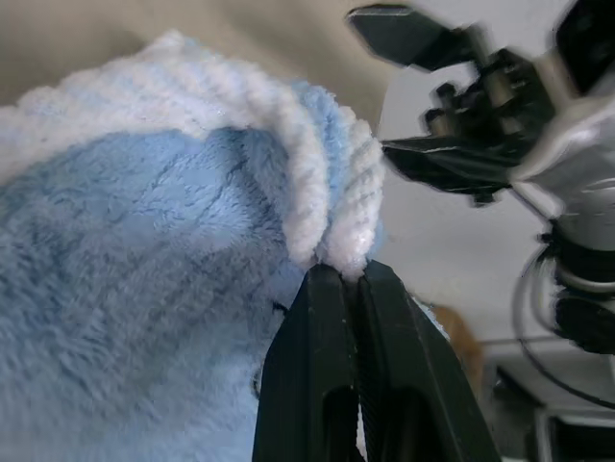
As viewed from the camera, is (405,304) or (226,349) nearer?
(405,304)

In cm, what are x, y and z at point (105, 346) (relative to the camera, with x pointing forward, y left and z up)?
(8.1, 4.4, -2.5)

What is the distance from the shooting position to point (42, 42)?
174 millimetres

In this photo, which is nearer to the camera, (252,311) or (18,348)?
(18,348)

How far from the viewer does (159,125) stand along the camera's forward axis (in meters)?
0.087

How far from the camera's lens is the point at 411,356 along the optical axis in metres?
0.064

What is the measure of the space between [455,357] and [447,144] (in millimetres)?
106

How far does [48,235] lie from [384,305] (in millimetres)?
69

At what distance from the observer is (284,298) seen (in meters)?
0.099

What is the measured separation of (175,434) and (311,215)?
0.065 m

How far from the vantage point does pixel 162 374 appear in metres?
0.091

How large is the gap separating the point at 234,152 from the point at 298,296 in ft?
0.150

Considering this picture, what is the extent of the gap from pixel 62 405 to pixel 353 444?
6.0 centimetres

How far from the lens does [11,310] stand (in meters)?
0.071

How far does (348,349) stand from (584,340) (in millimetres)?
331

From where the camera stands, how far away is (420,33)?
0.624 ft

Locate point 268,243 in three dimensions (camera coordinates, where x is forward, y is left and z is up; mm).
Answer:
(102, 10, -3)

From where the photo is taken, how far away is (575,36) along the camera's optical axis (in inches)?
6.37

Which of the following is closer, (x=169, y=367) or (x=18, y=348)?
(x=18, y=348)

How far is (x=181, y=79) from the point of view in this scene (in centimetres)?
8.1

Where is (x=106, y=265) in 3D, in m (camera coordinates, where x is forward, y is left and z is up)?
(0.083, 0.045, -0.007)
